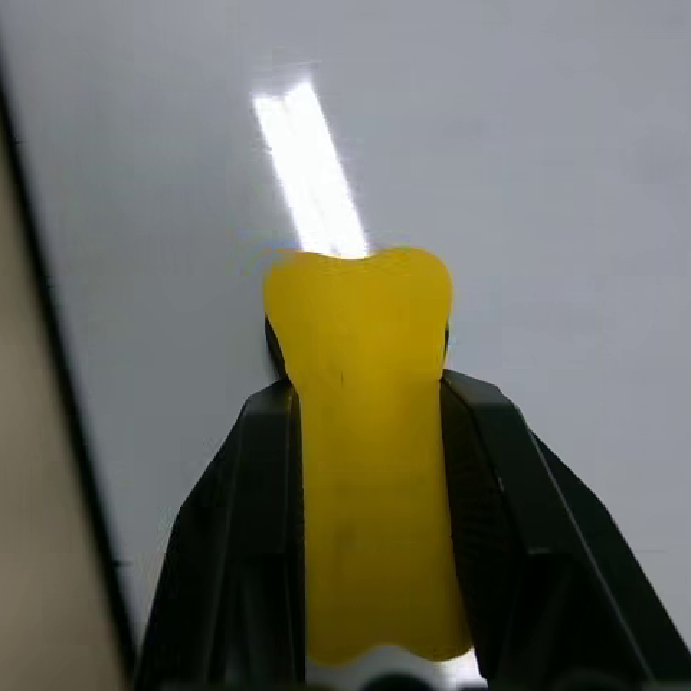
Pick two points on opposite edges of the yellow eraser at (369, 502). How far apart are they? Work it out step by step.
Real size ≈ 6.2 cm
Opposite edges: (356, 258), (377, 646)
Apparent size = sqrt((377 - 356)^2 + (646 - 258)^2) = 389 px
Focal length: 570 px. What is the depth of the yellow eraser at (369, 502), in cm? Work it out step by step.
Depth = focal length * real size / apparent size = 570 * 6.2 / 389 = 9.1 cm
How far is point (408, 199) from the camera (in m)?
0.128
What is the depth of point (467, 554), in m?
0.076
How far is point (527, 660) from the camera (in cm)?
6.6
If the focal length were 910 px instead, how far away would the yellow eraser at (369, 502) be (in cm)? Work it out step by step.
Depth = focal length * real size / apparent size = 910 * 6.2 / 389 = 14.5 cm
